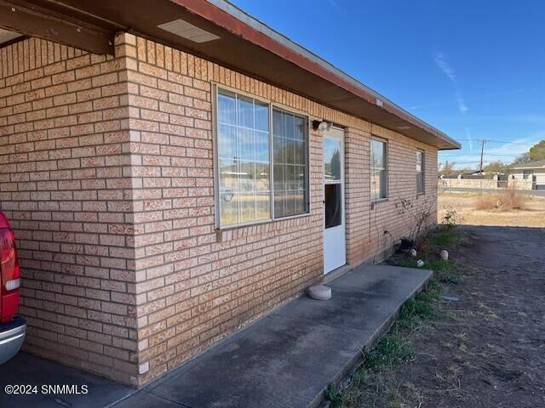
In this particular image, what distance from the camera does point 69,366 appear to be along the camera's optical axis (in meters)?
3.15

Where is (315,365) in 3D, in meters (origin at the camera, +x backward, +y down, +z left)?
(-3.17, 1.38, -0.37)

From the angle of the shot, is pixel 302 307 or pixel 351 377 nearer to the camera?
pixel 351 377

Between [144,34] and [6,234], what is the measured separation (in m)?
1.68

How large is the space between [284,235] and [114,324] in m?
2.37

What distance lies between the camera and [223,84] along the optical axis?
11.9 feet

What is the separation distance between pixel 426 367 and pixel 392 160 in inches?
237

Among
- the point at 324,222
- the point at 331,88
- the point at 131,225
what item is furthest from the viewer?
the point at 324,222

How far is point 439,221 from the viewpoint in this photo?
1661cm

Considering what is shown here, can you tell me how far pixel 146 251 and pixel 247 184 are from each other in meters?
1.54

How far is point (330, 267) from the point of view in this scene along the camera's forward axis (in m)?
6.16

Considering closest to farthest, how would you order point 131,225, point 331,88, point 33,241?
point 131,225, point 33,241, point 331,88

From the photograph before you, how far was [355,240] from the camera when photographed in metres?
6.83

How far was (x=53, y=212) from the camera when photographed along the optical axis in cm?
317

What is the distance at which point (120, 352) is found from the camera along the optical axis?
2.85 meters

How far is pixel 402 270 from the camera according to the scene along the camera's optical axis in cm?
659

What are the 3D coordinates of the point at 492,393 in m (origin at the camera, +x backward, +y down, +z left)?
(-3.07, 1.57, -1.82)

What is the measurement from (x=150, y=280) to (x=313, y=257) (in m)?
3.02

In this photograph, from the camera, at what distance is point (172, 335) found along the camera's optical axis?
3.09 m

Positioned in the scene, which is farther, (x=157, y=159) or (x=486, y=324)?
(x=486, y=324)

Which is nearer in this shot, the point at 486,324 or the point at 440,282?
the point at 486,324

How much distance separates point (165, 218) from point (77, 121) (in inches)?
40.9

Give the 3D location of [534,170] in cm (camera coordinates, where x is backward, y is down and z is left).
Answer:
(-5597, -506, -3942)
